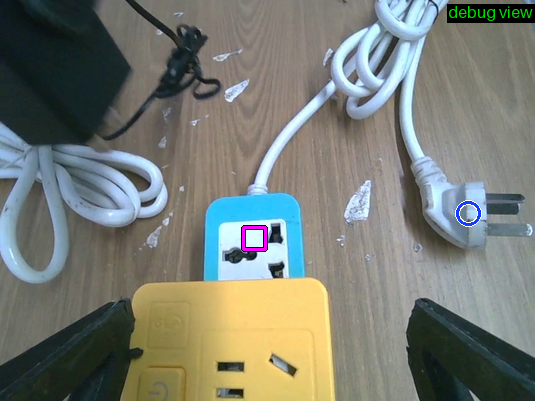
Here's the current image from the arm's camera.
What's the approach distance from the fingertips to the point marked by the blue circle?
~6.6 cm
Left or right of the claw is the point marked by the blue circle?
right
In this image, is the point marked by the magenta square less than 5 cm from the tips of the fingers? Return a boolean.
false
